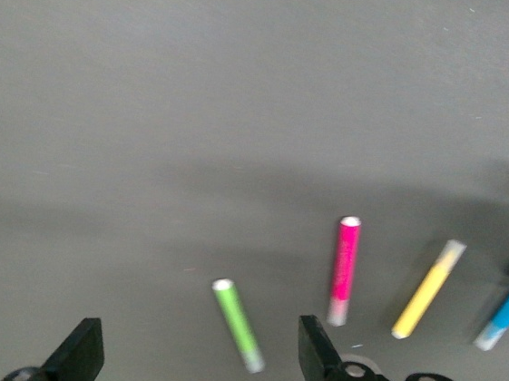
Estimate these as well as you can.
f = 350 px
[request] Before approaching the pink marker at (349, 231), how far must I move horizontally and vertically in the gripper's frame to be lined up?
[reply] right by 14.0 centimetres, up by 2.0 centimetres
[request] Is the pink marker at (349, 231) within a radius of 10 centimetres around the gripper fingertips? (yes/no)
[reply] no
